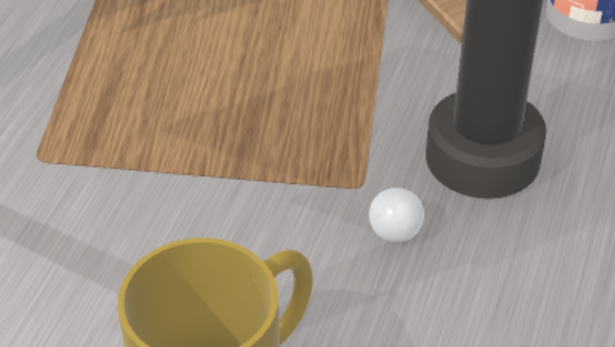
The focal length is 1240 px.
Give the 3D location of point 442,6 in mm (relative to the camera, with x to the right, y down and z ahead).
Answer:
(94, -117, 886)

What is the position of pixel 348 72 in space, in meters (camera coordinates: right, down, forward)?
(0.028, -0.069, 0.855)

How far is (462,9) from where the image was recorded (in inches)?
34.78

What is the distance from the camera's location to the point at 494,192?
30.09 inches

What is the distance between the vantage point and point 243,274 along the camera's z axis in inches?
24.54

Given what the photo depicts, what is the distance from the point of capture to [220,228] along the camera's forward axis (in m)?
0.76

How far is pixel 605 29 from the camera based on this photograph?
873mm

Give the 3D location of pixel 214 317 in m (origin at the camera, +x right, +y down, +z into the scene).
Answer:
(-0.049, 0.076, 0.658)

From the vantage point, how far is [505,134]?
0.75 m

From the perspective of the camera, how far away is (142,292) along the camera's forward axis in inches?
24.29

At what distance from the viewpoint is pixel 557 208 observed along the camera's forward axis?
768mm

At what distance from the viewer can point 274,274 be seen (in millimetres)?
622
